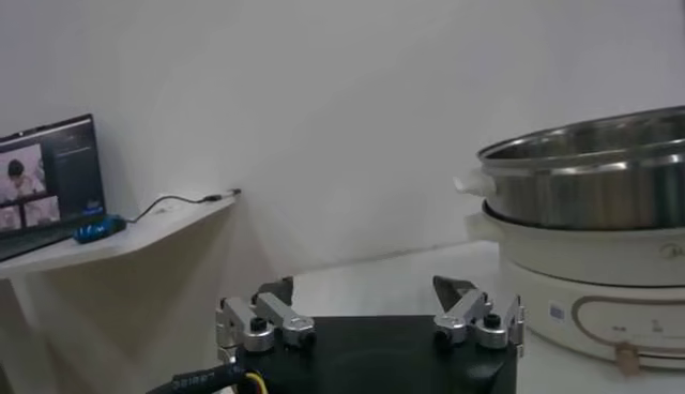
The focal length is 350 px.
Need the farther of point 324,39 and point 160,170 from the camera. Tell me briefly.
=> Point 160,170 sits farther back.
Taking depth into account, what's the distance between point 324,39 and point 294,254? I need it in cm. Tell me briefly.
=> That's roughly 47.4 centimetres.
How much distance separates the camera from point 510,190? I need it in cm. Tell me briefly.
=> It's roughly 38.4 centimetres from the lens.
How distant is point 285,72 from point 510,190? I need it in cm. Tell me briefly.
=> Somewhere around 54.0 centimetres.
50 centimetres: is point 285,72 farther than that from the camera? Return a boolean.
=> True
quick check: point 76,347 or point 65,69 closer to cam? Tell me briefly.
=> Closer: point 65,69
